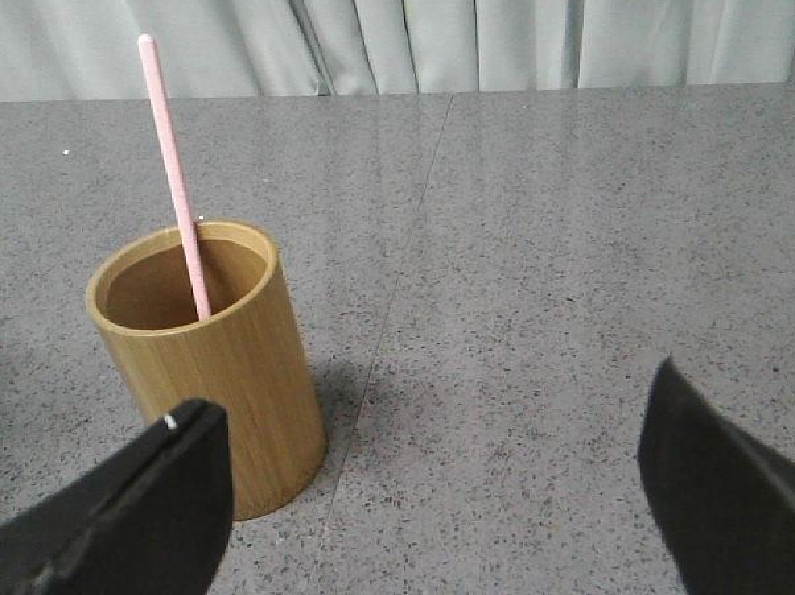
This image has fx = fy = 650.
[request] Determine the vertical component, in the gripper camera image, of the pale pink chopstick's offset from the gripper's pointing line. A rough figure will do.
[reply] For the arm to point straight at the pale pink chopstick, its up/down shift in the gripper's own frame is 2 inches up.
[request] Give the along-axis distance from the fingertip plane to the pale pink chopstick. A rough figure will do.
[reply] The pale pink chopstick lies ahead of the gripper tips, along the gripper axis, by 8 inches.
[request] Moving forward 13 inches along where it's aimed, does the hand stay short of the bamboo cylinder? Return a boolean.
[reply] false
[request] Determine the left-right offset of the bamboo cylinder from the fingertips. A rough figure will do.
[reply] Compared with the fingertips, the bamboo cylinder sits off to the side by 3 inches left.
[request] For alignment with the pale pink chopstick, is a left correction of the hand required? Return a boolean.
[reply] true
